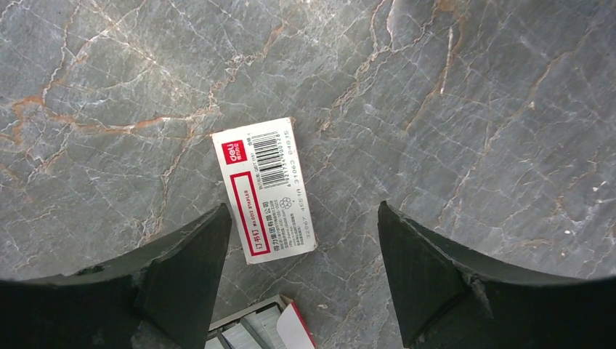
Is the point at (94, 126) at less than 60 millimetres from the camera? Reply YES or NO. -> NO
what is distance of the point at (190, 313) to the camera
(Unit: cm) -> 10 centimetres
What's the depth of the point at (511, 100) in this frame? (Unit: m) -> 0.17 metres
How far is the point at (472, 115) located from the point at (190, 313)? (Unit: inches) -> 7 inches
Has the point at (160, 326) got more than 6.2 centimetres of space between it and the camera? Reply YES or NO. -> YES
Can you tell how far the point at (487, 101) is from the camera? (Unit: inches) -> 7 inches
